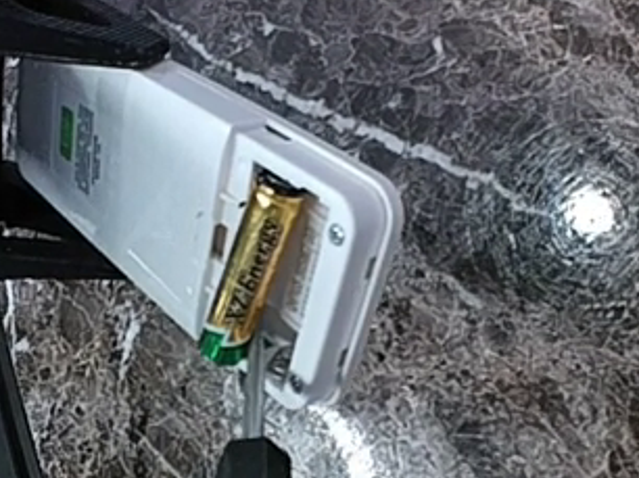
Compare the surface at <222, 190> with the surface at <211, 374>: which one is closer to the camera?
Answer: The surface at <222, 190>
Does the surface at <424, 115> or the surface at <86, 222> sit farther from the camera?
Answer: The surface at <424, 115>
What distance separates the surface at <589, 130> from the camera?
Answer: Around 20.6cm
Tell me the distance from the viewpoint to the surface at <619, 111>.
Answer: Around 20.2cm
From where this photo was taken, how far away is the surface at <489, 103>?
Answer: Around 23.2cm
